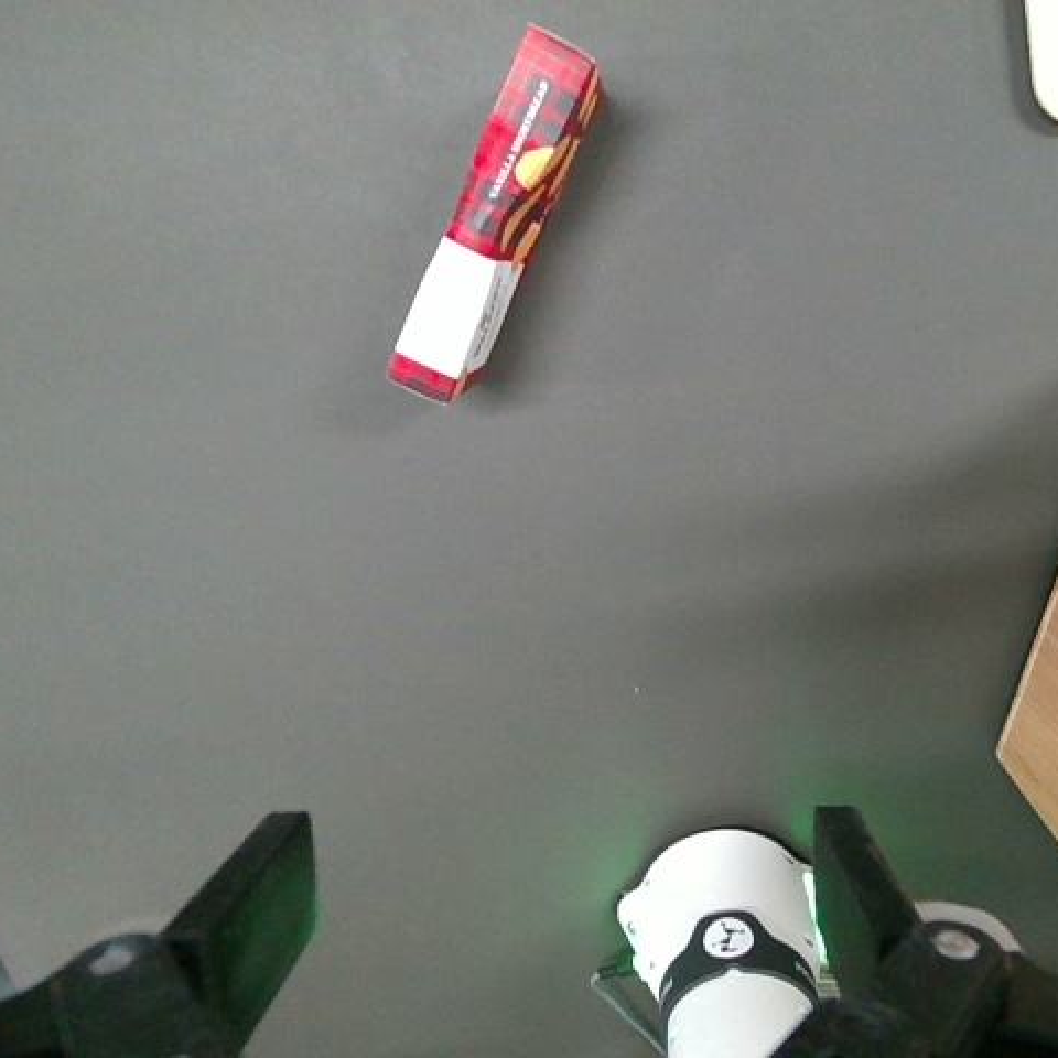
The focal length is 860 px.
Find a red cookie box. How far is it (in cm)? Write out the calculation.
Position in the image: (494, 214)
Edges: (423, 394), (570, 45)
Span in pixels = √((570 - 423)² + (394 - 45)²) = 379 px
Physical span ≈ 20.8 cm
Depth = focal length · physical span / span in pixels = 860 · 20.8 / 379 = 47.2 cm
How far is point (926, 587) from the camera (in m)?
0.656
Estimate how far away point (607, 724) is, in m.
0.696
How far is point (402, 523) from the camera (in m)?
0.643
